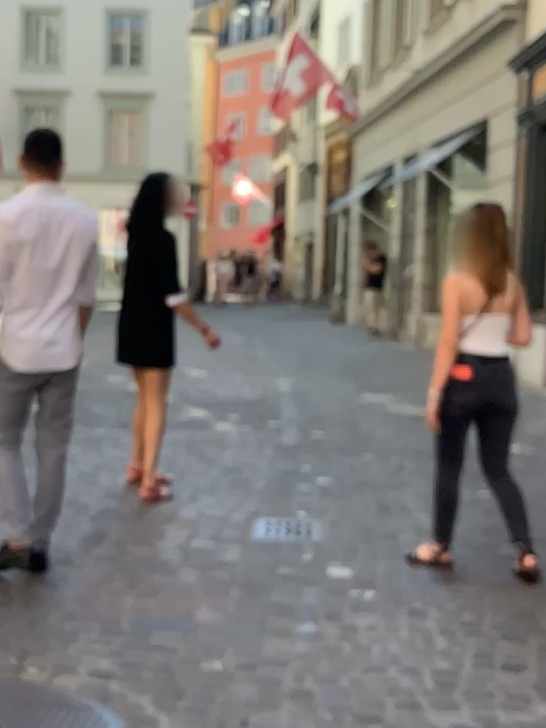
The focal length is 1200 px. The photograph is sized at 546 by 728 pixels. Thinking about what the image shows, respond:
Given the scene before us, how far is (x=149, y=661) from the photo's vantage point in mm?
3843

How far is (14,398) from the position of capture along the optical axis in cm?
472

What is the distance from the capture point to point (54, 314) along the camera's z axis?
15.3 feet

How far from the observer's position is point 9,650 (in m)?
3.85

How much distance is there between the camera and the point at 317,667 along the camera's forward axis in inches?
152

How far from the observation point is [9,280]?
184 inches

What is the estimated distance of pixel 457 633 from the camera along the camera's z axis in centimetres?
424

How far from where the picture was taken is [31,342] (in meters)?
4.67

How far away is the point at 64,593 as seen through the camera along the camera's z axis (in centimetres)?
452
